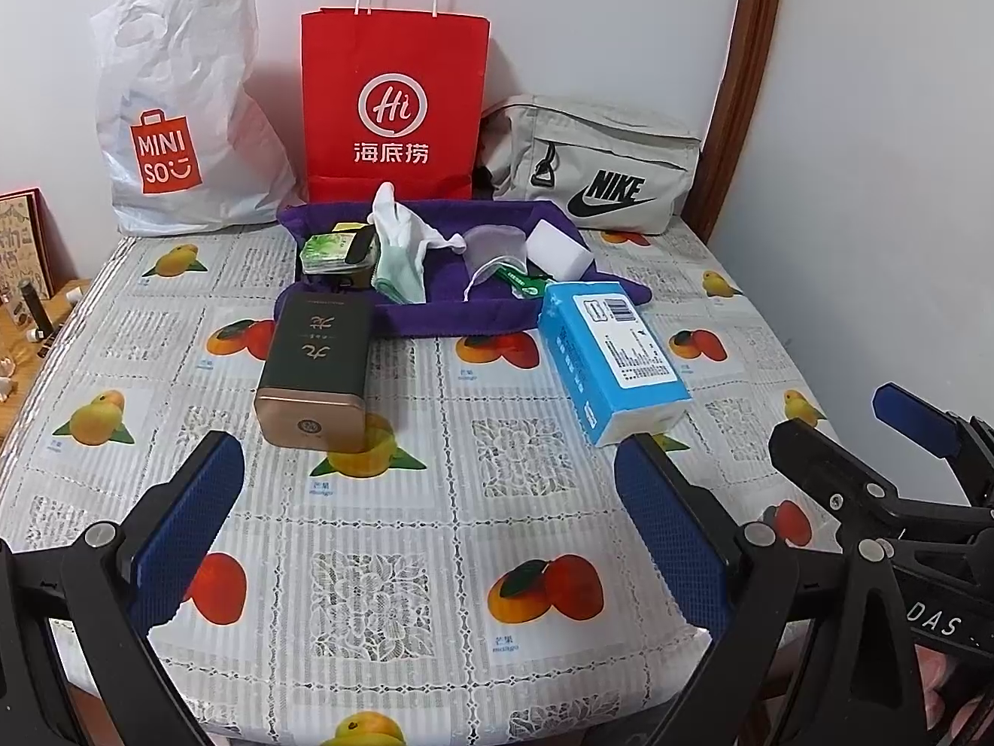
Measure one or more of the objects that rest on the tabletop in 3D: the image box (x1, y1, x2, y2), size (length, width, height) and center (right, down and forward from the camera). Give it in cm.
- blue white box: [539, 282, 691, 446]; [15.3, 8.7, 6.1]; [10.2, -0.5, 42.6] cm

